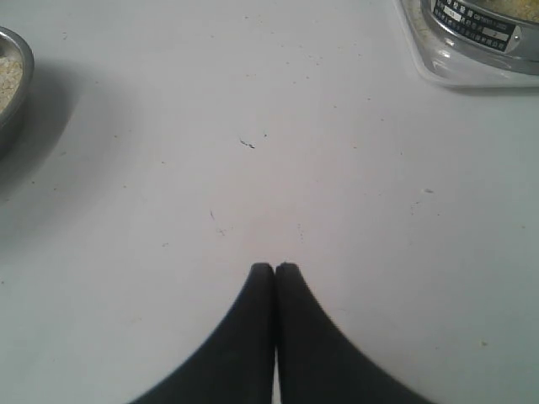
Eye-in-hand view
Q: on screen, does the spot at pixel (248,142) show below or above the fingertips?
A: above
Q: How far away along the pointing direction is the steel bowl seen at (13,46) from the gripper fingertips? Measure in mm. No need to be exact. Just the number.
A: 274
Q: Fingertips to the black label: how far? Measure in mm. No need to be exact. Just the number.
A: 331
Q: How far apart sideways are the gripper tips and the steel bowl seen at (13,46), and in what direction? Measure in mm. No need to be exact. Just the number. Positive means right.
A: -218
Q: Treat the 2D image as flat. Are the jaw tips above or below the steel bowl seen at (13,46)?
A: below
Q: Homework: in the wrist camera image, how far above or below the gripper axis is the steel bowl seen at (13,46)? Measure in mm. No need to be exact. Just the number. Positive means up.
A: 56
